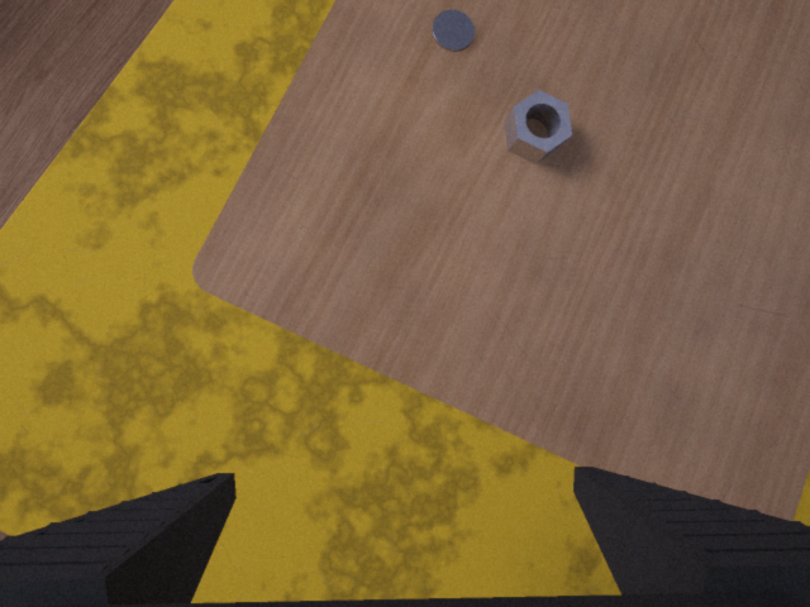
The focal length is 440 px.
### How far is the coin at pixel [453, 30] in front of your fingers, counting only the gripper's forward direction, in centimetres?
About 17.5 centimetres.

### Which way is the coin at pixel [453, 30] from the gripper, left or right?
Right.

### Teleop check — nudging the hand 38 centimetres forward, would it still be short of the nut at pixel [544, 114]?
No.

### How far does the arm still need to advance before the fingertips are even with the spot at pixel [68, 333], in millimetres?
About 115 millimetres.

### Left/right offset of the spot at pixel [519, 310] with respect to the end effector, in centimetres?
Right by 6.7 centimetres.

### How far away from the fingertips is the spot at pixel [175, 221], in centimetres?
About 19.8 centimetres.

